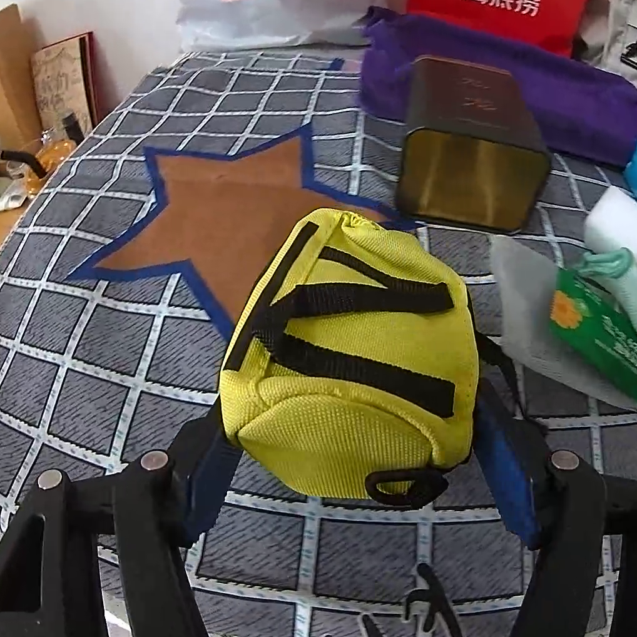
Prompt: For my lab report, what is the width of the yellow pouch?
(A) 68 millimetres (B) 27 millimetres (C) 43 millimetres (D) 17 millimetres
Response: A

Prompt: I'm trying to tell which is farther from the camera, the yellow pouch or the green tissue pack.
(A) the yellow pouch (B) the green tissue pack
Response: B

Prompt: Depth to the grey checked cloth, please.
(A) 144 millimetres (B) 383 millimetres (C) 88 millimetres (D) 235 millimetres
Response: A

